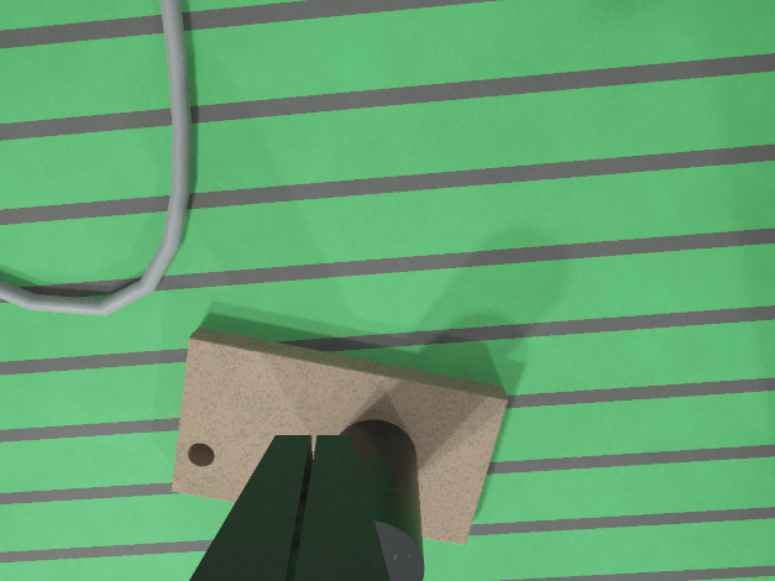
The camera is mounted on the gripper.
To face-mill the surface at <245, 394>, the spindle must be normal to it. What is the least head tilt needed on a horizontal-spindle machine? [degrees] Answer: Around 90°.
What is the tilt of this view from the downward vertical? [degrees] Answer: Around 16°.
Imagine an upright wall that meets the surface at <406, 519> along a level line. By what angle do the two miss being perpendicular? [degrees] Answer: Around 90°.
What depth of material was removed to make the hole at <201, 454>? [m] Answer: Around 0.010 metres.
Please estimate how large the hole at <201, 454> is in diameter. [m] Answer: Around 0.011 metres.
